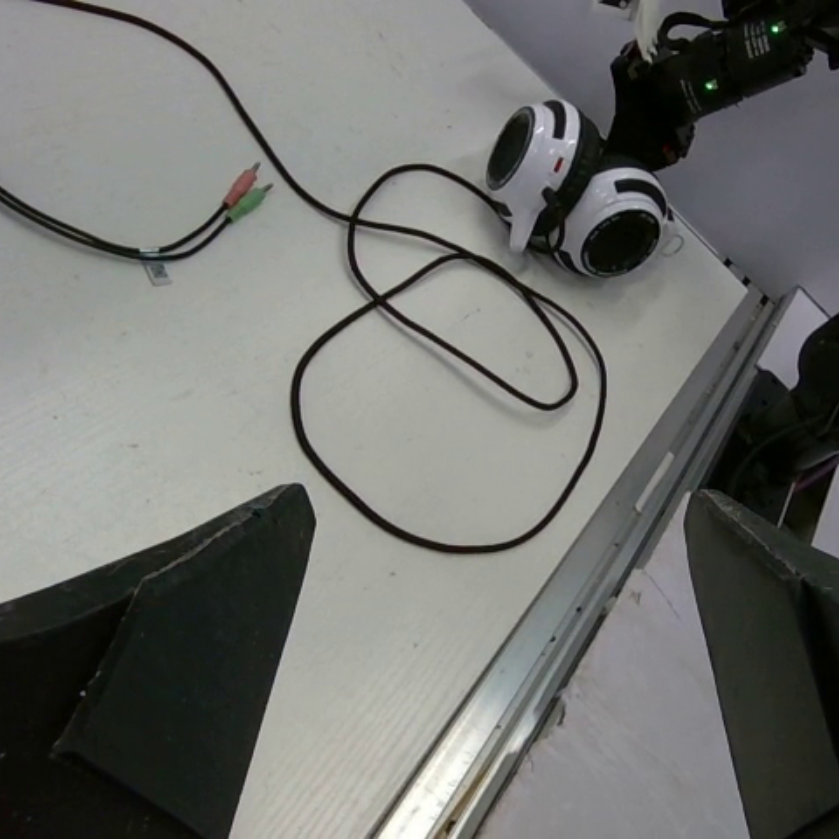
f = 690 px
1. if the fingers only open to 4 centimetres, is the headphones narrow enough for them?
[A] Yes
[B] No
B
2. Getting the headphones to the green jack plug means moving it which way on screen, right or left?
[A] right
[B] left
B
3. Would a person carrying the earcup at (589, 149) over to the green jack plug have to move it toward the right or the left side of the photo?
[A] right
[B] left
B
